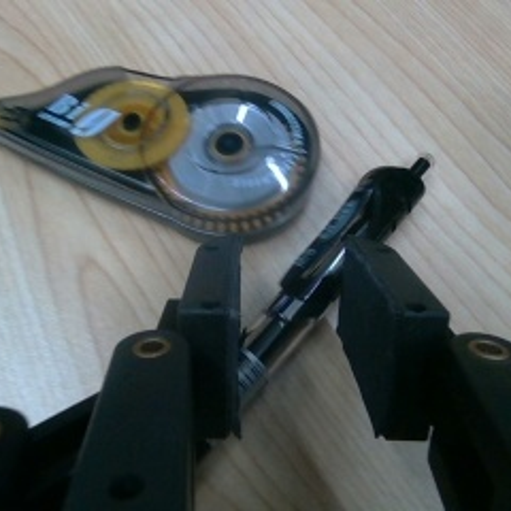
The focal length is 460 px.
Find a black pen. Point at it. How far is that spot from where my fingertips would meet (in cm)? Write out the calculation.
Where the fingertips would meet: pixel (282, 282), depth: about 11.2 cm
Black pen: pixel (388, 190), depth: about 10.5 cm
Ahead = object depth - fingertip depth = 10.5 - 11.2 = -0.7 cm
Right of the fingertips: about 2.3 cm
Down from the fingertips: about -2.1 cm
Distance = sqrt(ahead^2 + right^2 + down^2) = sqrt((-0.7)^2 + 2.3^2 + (-2.1)^2) = 3.2 cm
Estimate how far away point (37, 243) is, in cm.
12.2
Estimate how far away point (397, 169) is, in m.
0.11
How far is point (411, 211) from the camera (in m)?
0.13
